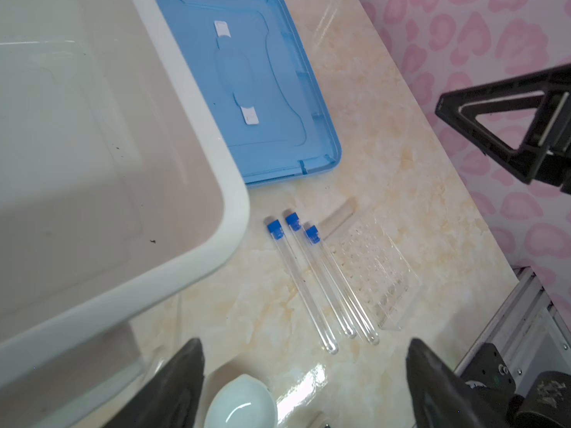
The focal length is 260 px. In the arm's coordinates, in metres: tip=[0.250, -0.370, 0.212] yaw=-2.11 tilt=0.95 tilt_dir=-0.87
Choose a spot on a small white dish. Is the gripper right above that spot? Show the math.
Small white dish: pixel (241, 414)
Going straight down, the gripper lands at: (217, 336)
Error right in the picture ~ 0.030 m
Error up in the picture ~ -0.064 m
Picture right, in the arm's axes = (cos(yaw), sin(yaw)) = (cos(-2.11), sin(-2.11)) = (-0.513, -0.858)
Picture up, in the arm's axes = (-sin(yaw), cos(yaw)) = (0.858, -0.513)
Move = error right * picture right + error up * picture up = 0.030 * (-0.513, -0.858) + (-0.064) * (0.858, -0.513) = (-0.070, 0.007) m
New position = tip + move = (0.250, -0.370) + (-0.070, 0.007) = (0.180, -0.363) m
Length of the move = sqrt((-0.070)**2 + 0.007**2) = 0.070 m
Lined up (within 0.02 m)? 0.070 >= 0.02, so no
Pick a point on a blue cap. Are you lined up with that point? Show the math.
Blue cap: pixel (275, 227)
Going straight down, the gripper lands at: (217, 336)
Error right in the picture ~ 0.052 m
Error up in the picture ~ 0.112 m
Picture right, in the arm's axes = (cos(yaw), sin(yaw)) = (cos(-2.11), sin(-2.11)) = (-0.513, -0.858)
Picture up, in the arm's axes = (-sin(yaw), cos(yaw)) = (0.858, -0.513)
Move = error right * picture right + error up * picture up = 0.052 * (-0.513, -0.858) + 0.112 * (0.858, -0.513) = (0.069, -0.102) m
New position = tip + move = (0.250, -0.370) + (0.069, -0.102) = (0.319, -0.472) m
Length of the move = sqrt(0.069**2 + (-0.102)**2) = 0.123 m
Lined up (within 0.02 m)? 0.123 >= 0.02, so no
